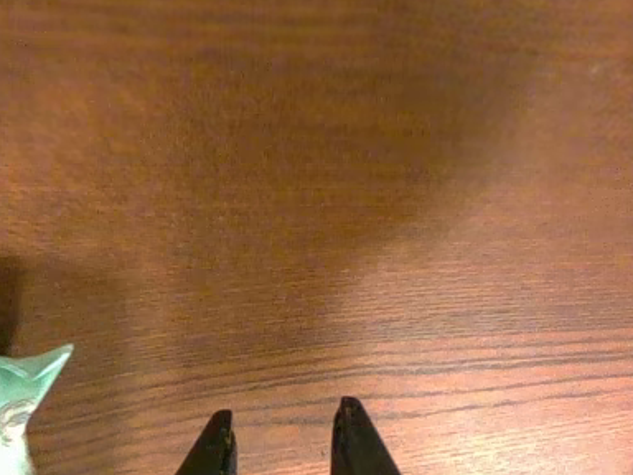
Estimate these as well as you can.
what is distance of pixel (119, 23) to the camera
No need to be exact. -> Roughly 21 cm from the viewpoint.
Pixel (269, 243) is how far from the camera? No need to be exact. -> Roughly 23 cm from the viewpoint.
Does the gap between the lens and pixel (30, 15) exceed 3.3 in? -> yes
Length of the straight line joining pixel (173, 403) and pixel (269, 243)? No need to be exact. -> About 8 cm, straight-line.
